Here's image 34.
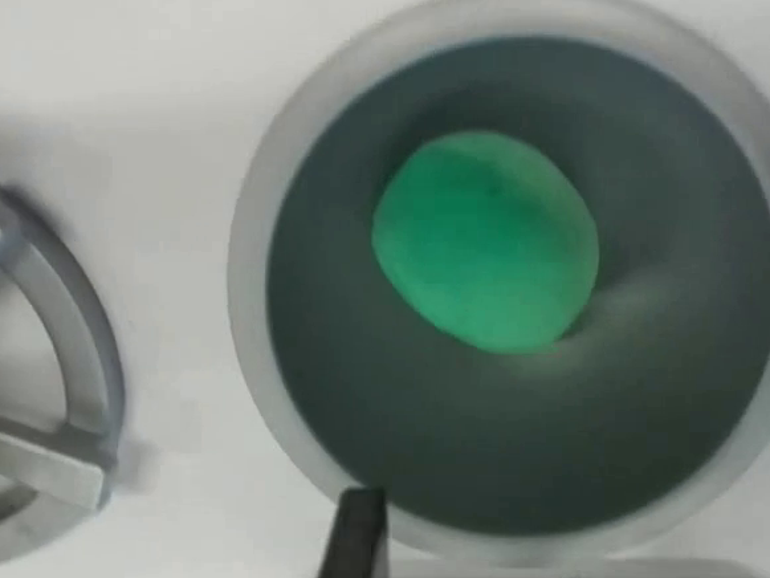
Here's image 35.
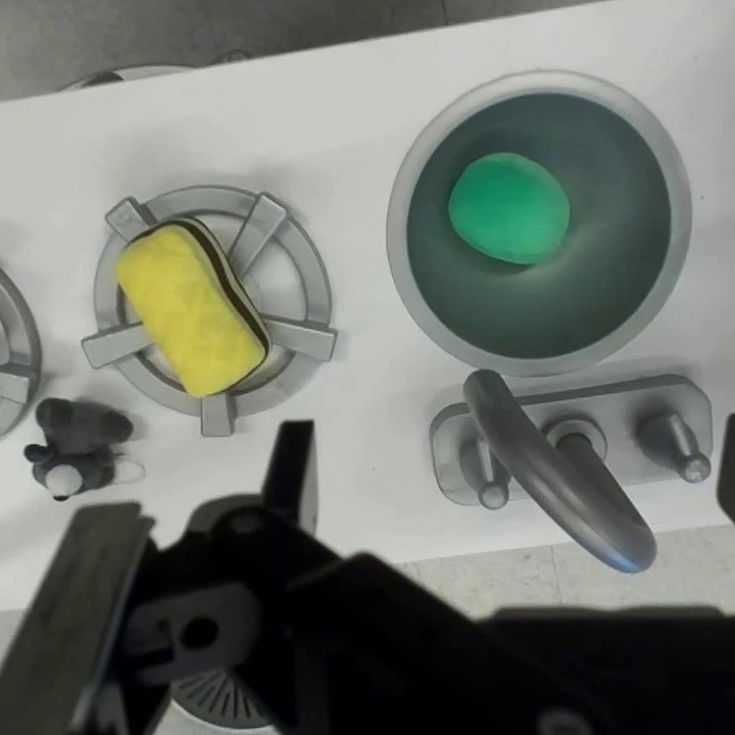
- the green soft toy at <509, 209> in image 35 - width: 6.7 centimeters
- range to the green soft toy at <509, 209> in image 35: 41.4 centimeters
